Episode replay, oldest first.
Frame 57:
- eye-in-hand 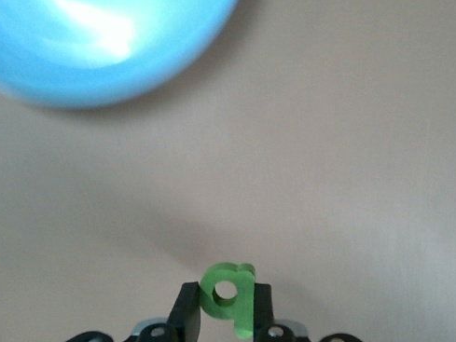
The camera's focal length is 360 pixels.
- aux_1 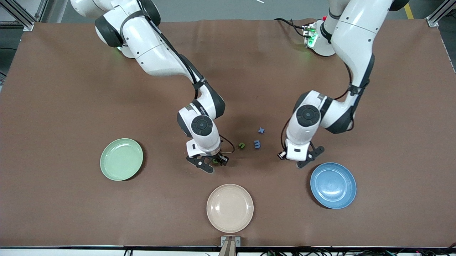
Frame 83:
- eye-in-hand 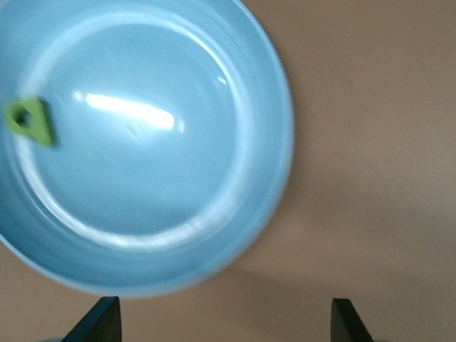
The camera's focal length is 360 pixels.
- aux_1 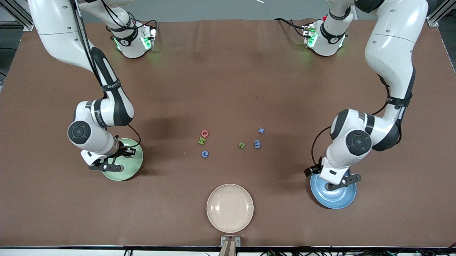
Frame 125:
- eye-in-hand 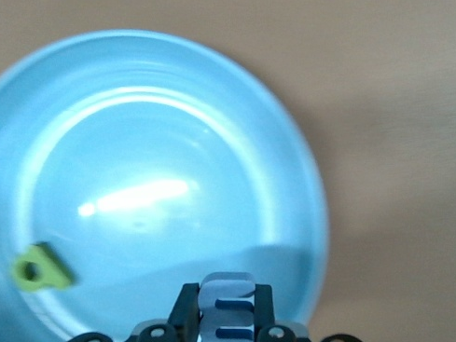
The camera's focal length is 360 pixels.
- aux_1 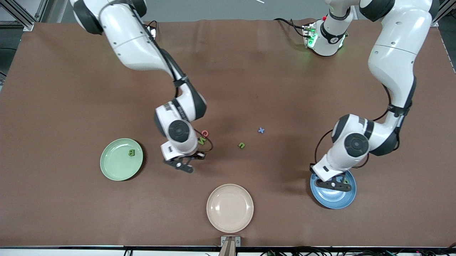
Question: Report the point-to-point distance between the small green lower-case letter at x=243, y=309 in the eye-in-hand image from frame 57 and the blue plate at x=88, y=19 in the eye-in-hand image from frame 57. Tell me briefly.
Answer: Just about 18.6 centimeters.

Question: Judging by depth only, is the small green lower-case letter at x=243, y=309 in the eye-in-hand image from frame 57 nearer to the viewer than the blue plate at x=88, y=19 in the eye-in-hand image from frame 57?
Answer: Yep.

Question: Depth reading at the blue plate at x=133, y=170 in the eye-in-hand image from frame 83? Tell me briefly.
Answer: The depth is 23.5 centimeters.

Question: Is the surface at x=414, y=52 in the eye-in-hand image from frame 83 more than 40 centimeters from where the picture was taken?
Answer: Nope.

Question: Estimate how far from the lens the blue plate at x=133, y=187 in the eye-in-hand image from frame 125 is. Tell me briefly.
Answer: I'd estimate 20.4 centimeters.

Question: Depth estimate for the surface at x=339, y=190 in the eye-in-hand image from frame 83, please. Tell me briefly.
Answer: About 23.0 centimeters from the camera.

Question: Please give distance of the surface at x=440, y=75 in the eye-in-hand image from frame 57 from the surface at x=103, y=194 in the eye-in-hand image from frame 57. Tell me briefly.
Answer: Just about 21.8 centimeters.

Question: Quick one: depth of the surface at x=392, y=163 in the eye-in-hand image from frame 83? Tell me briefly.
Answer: About 22.6 centimeters.

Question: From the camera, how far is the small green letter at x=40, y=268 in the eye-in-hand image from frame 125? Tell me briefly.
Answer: Looks like 20.8 centimeters.

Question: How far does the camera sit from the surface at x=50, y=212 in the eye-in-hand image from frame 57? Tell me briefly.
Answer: The camera is 22.5 centimeters from the surface at x=50, y=212 in the eye-in-hand image from frame 57.

